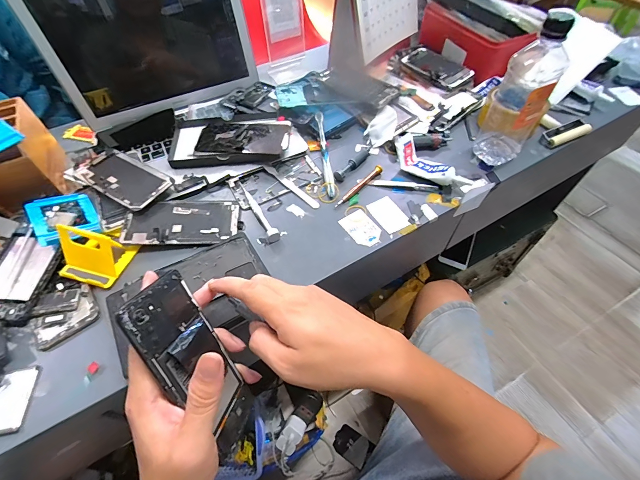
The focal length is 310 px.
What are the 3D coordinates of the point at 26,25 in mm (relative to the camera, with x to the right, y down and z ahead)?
(-421, -308, 448)

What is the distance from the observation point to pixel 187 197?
0.483 metres

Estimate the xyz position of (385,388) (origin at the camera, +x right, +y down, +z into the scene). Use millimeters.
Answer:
(54, 123, 258)

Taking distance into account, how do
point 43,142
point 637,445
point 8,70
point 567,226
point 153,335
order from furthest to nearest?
point 567,226
point 637,445
point 8,70
point 43,142
point 153,335

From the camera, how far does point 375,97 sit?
0.562 meters

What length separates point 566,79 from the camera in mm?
726

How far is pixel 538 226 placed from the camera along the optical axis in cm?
94.2

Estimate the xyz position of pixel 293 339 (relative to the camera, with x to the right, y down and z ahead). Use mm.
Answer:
(-22, 80, 251)

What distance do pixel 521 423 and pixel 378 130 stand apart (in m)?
0.450

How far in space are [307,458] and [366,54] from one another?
1027mm

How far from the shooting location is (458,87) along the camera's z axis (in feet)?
1.926

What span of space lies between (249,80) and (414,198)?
1.356 feet

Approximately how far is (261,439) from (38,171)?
0.640 m

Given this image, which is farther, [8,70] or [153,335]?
[8,70]

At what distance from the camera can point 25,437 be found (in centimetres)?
30.3

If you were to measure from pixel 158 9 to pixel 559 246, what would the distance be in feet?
5.685

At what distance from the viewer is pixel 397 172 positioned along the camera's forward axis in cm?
49.0

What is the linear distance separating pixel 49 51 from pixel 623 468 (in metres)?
1.528

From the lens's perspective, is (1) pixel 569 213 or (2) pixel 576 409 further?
(1) pixel 569 213

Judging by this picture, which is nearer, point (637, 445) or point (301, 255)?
point (301, 255)

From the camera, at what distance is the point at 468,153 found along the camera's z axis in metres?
0.510

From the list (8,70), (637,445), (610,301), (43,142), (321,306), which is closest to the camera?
(321,306)

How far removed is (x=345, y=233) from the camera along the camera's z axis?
431 millimetres
